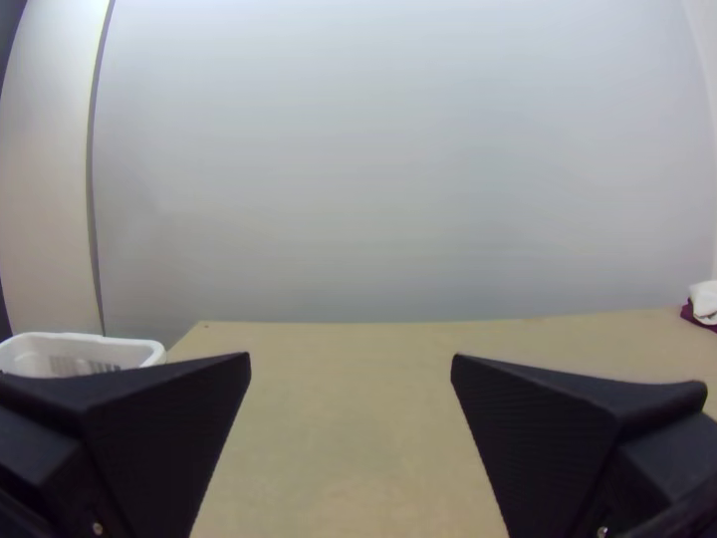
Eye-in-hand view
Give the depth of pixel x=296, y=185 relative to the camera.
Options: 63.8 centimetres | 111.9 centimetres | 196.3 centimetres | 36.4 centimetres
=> 63.8 centimetres
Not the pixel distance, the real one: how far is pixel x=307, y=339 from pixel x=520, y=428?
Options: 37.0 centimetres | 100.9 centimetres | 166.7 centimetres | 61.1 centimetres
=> 37.0 centimetres
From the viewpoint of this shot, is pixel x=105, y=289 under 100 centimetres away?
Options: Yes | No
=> Yes
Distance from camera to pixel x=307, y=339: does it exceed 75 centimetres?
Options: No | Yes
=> No
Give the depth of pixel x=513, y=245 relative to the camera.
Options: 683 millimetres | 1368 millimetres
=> 683 millimetres
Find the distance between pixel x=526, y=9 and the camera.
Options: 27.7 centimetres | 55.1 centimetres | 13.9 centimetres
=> 55.1 centimetres
